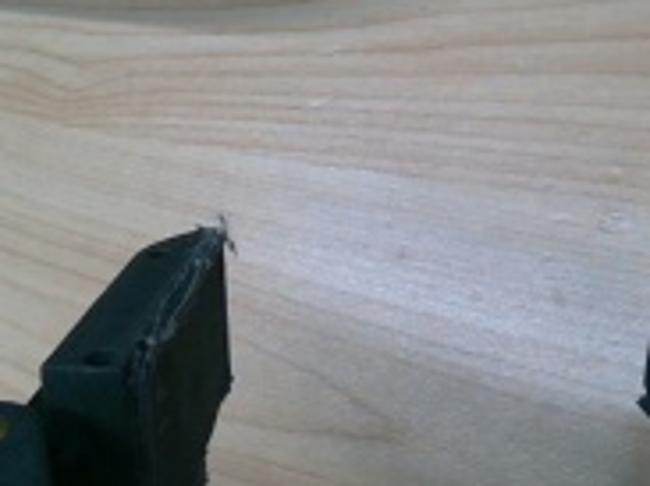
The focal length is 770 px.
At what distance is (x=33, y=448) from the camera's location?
65mm

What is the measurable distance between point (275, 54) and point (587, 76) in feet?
0.230

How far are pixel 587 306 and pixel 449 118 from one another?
50 millimetres

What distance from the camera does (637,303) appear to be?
123 mm

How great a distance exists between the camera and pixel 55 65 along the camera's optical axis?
20.0 cm

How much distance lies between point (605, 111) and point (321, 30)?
0.224 feet

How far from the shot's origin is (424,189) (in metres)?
0.148

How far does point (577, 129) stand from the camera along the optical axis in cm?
14.5

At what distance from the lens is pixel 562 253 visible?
0.132 meters

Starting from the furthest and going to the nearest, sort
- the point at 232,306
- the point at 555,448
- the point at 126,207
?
the point at 126,207 > the point at 232,306 > the point at 555,448

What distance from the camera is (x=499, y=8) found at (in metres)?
0.167

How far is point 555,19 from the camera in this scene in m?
0.161

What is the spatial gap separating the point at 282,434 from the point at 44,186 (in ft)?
0.284

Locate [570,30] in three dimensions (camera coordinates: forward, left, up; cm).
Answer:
(15.8, -5.1, 4.4)

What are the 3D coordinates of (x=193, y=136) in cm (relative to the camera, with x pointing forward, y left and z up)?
(17.3, 2.9, 2.3)

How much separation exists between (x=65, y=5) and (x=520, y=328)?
15.4 cm

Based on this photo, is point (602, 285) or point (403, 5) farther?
point (403, 5)

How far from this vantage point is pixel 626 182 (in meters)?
0.136

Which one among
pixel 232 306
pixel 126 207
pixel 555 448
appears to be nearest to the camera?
pixel 555 448

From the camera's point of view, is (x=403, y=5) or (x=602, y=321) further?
(x=403, y=5)

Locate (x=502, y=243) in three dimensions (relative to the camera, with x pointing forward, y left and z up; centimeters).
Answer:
(13.6, -3.2, 0.0)

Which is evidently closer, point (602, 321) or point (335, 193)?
point (602, 321)

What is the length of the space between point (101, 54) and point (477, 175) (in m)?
0.105
